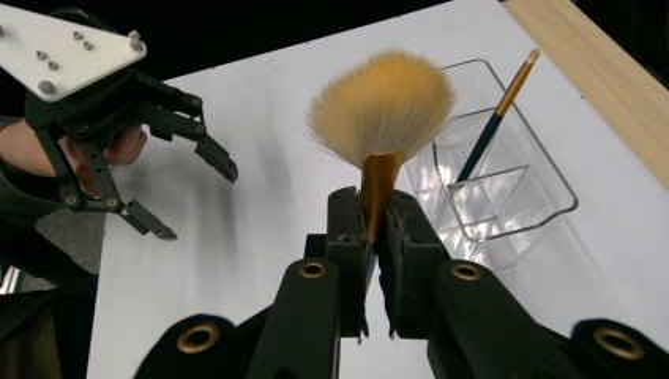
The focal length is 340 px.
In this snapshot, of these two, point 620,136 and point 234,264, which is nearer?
point 234,264

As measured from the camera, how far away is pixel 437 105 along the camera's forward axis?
86 millimetres

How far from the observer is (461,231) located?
206 mm

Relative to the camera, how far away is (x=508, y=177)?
0.764 ft

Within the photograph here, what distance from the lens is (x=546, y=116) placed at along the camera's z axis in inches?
13.60

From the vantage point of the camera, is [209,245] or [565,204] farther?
[209,245]

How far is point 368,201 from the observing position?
0.306ft

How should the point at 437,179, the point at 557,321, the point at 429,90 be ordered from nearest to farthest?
the point at 429,90 < the point at 437,179 < the point at 557,321

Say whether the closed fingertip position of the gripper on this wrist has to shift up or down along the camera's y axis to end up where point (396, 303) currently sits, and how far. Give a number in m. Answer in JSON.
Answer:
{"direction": "down", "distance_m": 0.020}

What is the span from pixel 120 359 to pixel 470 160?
0.32m

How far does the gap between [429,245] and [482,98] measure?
0.742ft

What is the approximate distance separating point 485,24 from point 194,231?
414 millimetres

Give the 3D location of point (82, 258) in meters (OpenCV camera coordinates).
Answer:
(-0.796, 0.218, 1.078)

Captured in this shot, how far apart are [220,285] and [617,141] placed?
39.2cm

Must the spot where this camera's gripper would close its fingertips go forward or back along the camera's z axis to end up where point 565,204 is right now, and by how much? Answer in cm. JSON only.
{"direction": "forward", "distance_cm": 8.3}

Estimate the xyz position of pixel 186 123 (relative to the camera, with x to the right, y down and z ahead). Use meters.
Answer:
(-0.115, -0.051, 0.267)

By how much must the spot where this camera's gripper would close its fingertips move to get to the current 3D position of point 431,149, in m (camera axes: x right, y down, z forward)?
(0.055, -0.033, 0.112)

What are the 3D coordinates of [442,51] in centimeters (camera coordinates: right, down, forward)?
(13.0, -16.5, 40.8)

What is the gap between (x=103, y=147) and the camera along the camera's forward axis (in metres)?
0.25

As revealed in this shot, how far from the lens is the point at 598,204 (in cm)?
29.3

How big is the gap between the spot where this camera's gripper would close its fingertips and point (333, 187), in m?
0.22

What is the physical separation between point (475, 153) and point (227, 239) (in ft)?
0.75

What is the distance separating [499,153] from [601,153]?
0.14 metres

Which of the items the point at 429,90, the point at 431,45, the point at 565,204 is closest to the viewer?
the point at 429,90

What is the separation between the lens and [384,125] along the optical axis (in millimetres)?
85

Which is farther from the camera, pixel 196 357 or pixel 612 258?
pixel 612 258

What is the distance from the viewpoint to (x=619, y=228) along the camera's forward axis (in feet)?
0.92
